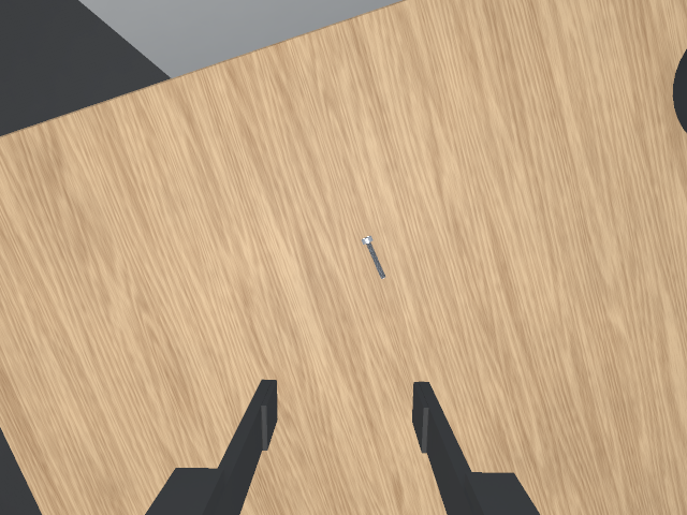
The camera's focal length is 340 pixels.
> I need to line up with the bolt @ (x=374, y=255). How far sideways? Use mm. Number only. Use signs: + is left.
-20
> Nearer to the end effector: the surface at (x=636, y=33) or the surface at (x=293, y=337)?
surface at (x=293, y=337)
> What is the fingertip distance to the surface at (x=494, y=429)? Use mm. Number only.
152
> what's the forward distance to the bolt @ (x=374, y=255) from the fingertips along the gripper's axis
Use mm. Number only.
71
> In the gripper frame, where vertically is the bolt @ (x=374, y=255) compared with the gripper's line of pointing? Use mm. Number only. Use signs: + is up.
66
